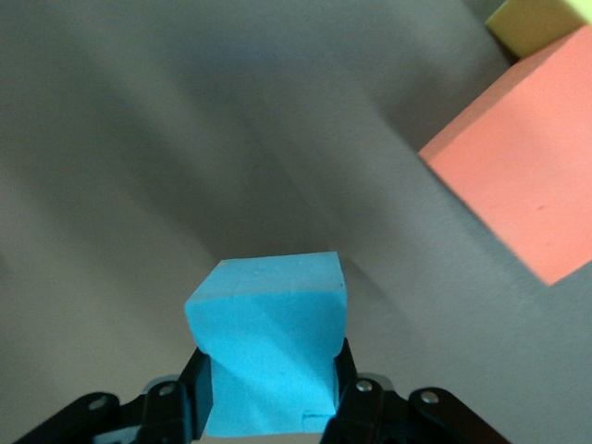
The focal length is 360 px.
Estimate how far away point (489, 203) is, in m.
0.12
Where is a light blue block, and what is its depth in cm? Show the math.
Position in the image: (265, 316)
Opposite edges: (203, 351), (342, 340)
Size in the image = sqrt((342 - 203)^2 + (351 - 340)^2) = 139 px
Real size ≈ 5.4 cm
Distance = focal length * real size / size in the image = 360 * 5.4 / 139 = 14.0 cm
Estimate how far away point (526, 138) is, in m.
0.12
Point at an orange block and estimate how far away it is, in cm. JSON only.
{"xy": [512, 156], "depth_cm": 11.8}
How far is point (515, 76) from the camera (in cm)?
13.0
